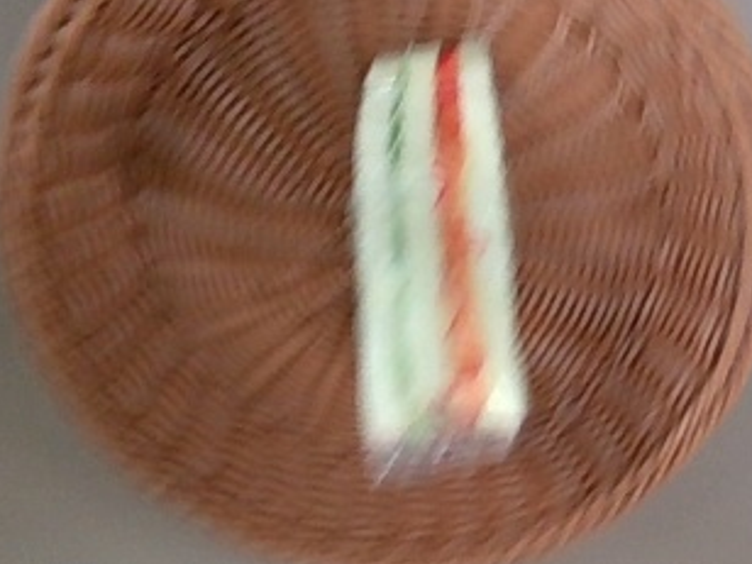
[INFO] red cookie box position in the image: not visible
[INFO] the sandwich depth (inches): 12
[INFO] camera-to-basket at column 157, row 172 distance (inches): 15
